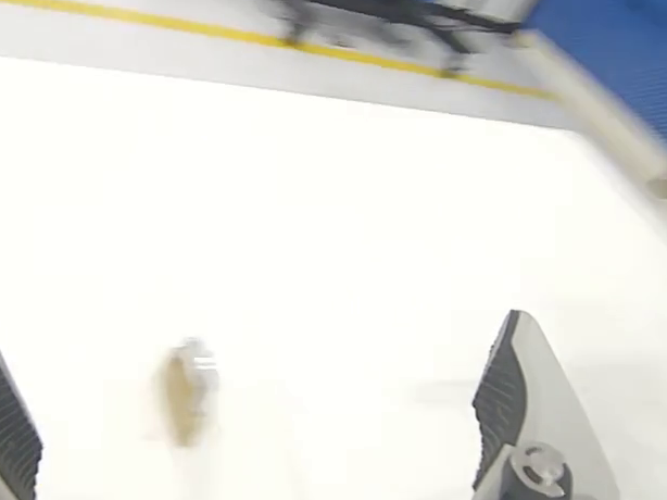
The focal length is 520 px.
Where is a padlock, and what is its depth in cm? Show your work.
Location: (185, 395)
Edge pixels: (187, 338), (187, 447)
Size in the image = 447 - 338 = 109 px
True size ≈ 6.1 cm
Depth = focal length · true size / size in the image = 520 · 6.1 / 109 = 29.1 cm
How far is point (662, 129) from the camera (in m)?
2.672
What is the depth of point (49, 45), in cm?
165.2
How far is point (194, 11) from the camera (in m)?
2.128
